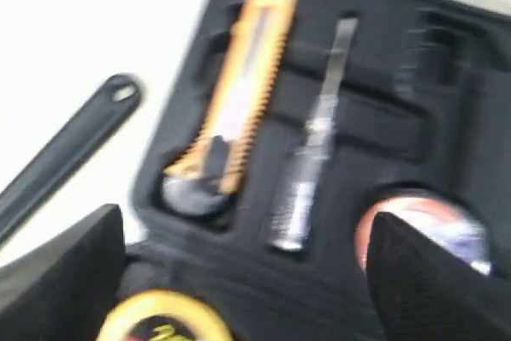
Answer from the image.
[request] Horizontally speaking, is the tester screwdriver at x=310, y=150 right of the tool tip? Answer in JSON.
[reply] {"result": true}
[request] Self-check: in my camera frame, up or down to aim at the orange utility knife at x=237, y=90? Answer in JSON.
[reply] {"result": "up"}
[request] how should the end effector move to reach the case at x=442, y=98, relative to itself
Report lengths in metres. A rough figure will do. Answer in JSON. Use signs: + is right and up and forward.
[reply] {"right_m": 0.12, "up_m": 0.01, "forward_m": 0.13}
[request] What about the wrench handle at x=57, y=163, within 0.4 m of the jaw tips? Answer in JSON.
[reply] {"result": true}
[request] How deep is the orange utility knife at x=237, y=90 relative to the fingertips, in the gripper's pointing direction, in metres? A rough figure will do. Answer in JSON.
[reply] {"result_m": 0.13}
[request] Ignoring left-right and up-down, how far ahead of the fingers along the gripper's axis is the tester screwdriver at x=310, y=150, in metres? A rough figure will do. Answer in JSON.
[reply] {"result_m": 0.10}
